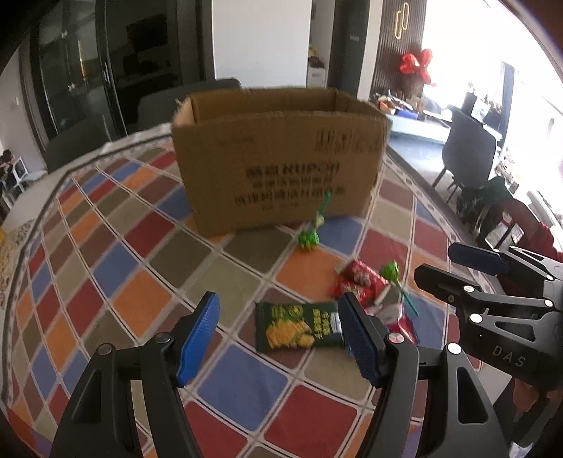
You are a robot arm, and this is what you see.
(1) So which is further, point x=354, y=371 or point x=184, y=71?
Solution: Point x=184, y=71
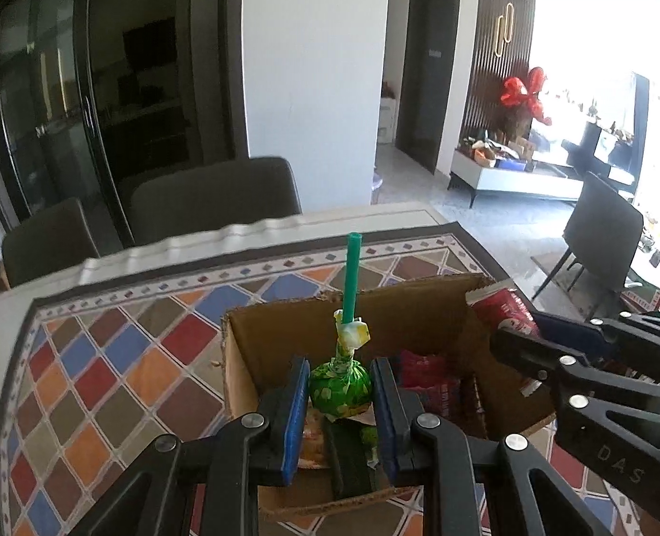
(2) So which is further, point x=485, y=76 or point x=231, y=104?
Solution: Point x=485, y=76
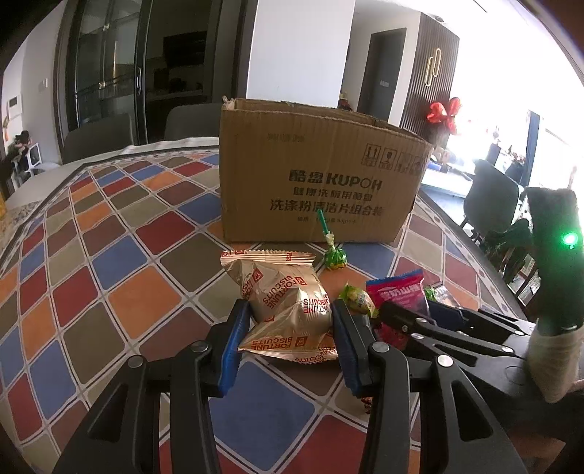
(3) So which is further, point x=324, y=245 or point x=411, y=80?
Solution: Point x=411, y=80
